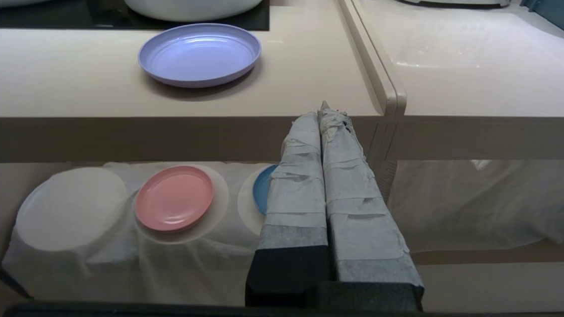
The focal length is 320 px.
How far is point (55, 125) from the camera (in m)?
0.441
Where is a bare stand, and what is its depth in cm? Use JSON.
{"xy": [70, 208], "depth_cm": 80.7}
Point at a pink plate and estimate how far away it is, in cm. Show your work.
Position in the image: (174, 198)
Endpoints: (135, 206), (214, 191)
Size in pixels = sqrt((214 - 135)**2 + (206 - 191)**2) = 80 px
Physical size ~ 19.6 cm
Distance = focal length * physical size / size in pixels = 320 * 19.6 / 80 = 78.4 cm
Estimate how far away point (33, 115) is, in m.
0.435
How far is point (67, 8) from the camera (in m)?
0.691
